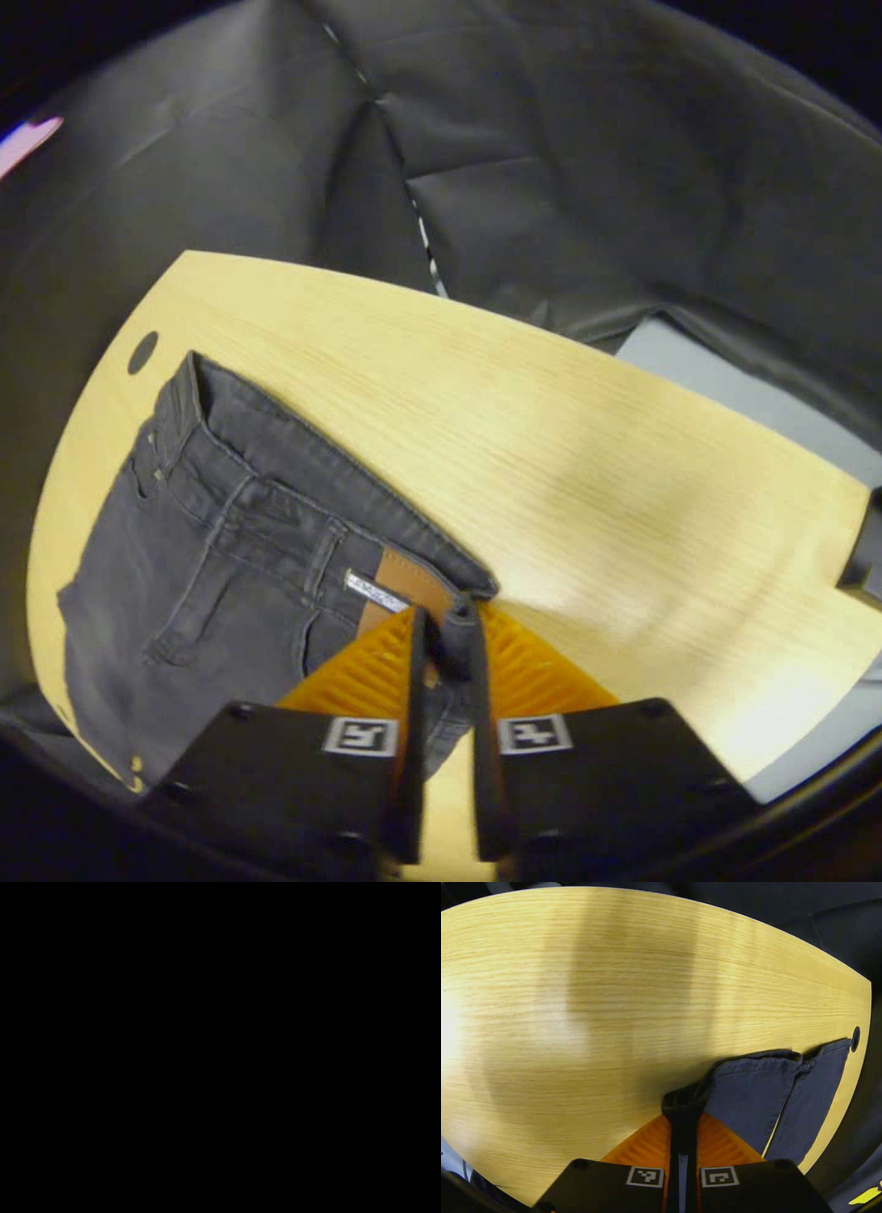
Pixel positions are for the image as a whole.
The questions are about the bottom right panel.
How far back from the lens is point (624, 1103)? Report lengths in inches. Close to 5.6 in.
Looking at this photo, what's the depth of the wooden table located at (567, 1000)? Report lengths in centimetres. About 10.8 cm from the camera.
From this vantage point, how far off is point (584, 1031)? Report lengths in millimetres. Its depth is about 118 mm.
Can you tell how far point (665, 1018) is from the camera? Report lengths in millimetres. Depth: 133 mm.
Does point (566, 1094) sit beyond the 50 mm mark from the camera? Yes
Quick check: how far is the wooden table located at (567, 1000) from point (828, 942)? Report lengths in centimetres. Around 66.5 cm, point to point.
